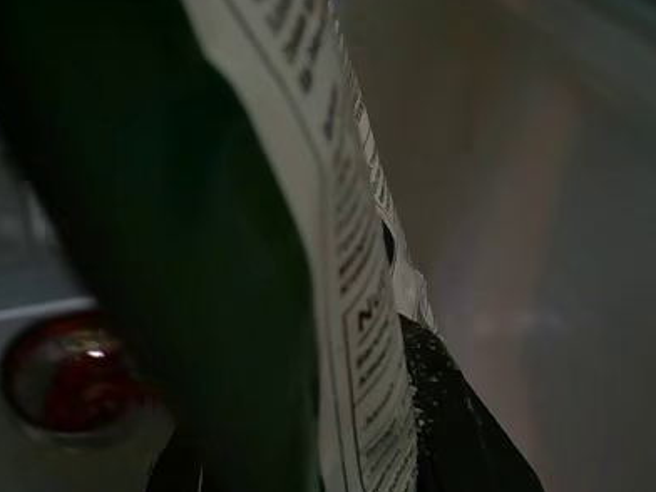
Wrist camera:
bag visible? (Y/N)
Y
